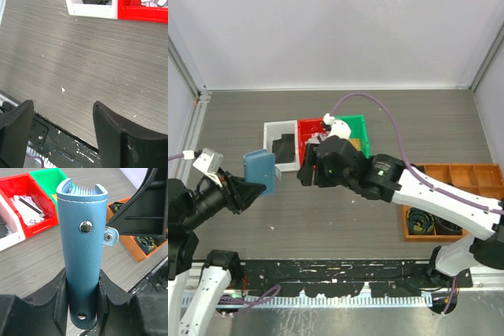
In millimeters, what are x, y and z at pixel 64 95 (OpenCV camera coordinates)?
(-54, 32, 436)

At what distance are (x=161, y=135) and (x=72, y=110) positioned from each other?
1.186 ft

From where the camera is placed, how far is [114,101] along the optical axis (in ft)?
1.262

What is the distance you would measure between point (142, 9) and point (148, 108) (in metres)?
0.200

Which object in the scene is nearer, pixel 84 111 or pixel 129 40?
pixel 129 40

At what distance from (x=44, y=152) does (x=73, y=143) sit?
10.3 centimetres

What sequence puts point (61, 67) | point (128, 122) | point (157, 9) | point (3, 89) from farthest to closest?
point (3, 89)
point (61, 67)
point (157, 9)
point (128, 122)

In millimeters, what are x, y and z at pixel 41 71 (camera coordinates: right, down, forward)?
(-128, -39, 467)

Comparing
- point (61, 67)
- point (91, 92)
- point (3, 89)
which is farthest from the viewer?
point (3, 89)

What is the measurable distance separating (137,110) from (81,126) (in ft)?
0.472

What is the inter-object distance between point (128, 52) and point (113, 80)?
0.232 ft

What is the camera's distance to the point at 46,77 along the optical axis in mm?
459

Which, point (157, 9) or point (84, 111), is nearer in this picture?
point (157, 9)

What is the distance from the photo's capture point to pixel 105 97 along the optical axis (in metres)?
0.394

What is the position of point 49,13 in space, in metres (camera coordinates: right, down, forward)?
(-0.100, -0.201, 0.452)

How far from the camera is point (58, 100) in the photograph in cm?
44.5

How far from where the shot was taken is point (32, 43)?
0.478 m

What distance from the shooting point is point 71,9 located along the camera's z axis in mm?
381

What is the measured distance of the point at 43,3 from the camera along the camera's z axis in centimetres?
45.9

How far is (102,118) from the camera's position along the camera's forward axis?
0.108 metres

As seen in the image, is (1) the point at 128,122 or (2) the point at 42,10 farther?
(2) the point at 42,10

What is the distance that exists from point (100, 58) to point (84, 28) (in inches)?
3.48

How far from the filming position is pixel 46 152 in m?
0.457
